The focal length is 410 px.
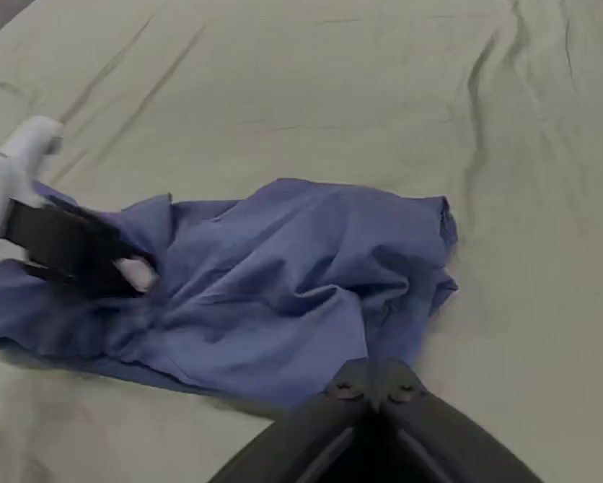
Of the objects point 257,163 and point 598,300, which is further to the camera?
point 257,163

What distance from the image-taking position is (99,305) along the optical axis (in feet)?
0.966

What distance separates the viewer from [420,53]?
42.4cm

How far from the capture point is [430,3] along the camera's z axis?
0.494m

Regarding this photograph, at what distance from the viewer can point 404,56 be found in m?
0.427

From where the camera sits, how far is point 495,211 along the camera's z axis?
0.289 m

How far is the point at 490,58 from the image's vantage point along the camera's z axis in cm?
39.5

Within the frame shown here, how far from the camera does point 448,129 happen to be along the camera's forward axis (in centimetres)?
34.8

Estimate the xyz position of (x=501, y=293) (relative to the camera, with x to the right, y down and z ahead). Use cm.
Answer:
(13.3, 3.8, 25.3)

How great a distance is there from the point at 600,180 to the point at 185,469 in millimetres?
382

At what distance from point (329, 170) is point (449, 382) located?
7.90 inches

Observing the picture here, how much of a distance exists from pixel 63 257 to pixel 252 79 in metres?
0.310

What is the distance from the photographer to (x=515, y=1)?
1.520ft

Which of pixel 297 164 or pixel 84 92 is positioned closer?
pixel 297 164

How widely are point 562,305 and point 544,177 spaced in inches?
4.61

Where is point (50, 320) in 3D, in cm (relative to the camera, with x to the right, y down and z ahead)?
(-20.1, 6.6, 28.9)

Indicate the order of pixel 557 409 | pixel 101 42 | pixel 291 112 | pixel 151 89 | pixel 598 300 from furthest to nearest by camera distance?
1. pixel 101 42
2. pixel 151 89
3. pixel 291 112
4. pixel 598 300
5. pixel 557 409

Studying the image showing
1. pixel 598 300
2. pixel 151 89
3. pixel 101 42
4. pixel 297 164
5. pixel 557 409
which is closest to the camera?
pixel 557 409

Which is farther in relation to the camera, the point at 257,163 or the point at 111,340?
the point at 257,163

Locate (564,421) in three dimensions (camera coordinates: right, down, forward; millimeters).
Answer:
(149, 113, 196)

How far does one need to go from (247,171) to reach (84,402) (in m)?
0.239

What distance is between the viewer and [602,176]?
0.916ft

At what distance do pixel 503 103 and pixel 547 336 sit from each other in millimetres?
238
